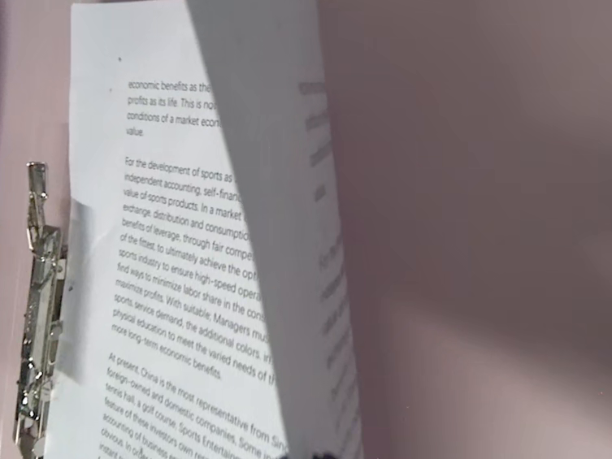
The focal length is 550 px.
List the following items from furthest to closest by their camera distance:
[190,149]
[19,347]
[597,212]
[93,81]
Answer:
[19,347] → [93,81] → [190,149] → [597,212]

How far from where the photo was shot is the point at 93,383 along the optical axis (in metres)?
0.226

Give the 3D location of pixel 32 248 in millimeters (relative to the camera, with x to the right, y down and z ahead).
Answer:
(-120, 7, 244)

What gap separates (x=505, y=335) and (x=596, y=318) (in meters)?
0.021

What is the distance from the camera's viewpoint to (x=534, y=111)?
12.6 cm

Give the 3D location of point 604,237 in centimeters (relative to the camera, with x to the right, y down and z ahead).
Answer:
(6.6, 0.1, 12.2)

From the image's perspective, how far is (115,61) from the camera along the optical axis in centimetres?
21.6

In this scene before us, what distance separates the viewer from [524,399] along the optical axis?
13.7 centimetres

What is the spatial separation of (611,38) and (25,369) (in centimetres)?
24.4

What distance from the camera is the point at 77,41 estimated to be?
22.9 centimetres

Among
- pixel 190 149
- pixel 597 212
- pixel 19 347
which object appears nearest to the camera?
pixel 597 212

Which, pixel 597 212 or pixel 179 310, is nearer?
pixel 597 212

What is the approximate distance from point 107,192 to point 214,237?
59 millimetres

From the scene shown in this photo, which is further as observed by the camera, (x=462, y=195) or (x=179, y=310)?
(x=179, y=310)

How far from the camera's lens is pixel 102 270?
22.2 centimetres

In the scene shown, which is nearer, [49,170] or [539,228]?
[539,228]

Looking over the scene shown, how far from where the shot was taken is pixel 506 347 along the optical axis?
0.452 ft

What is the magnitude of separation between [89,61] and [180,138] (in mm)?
63

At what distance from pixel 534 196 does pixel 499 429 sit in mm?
55

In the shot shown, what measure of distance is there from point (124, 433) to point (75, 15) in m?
0.162

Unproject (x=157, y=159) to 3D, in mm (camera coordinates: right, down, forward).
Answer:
(-56, -25, 204)

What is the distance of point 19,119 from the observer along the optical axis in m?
0.250

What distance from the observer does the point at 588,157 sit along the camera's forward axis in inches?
4.77
